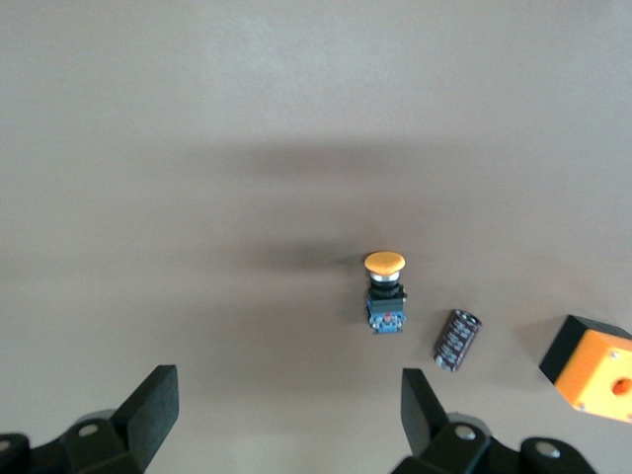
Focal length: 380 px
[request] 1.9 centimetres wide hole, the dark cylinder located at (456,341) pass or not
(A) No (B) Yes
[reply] (A)
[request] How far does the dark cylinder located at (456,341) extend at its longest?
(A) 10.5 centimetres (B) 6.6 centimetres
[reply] (B)
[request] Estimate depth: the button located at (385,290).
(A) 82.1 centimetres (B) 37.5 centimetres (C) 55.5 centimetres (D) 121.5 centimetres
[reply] (B)
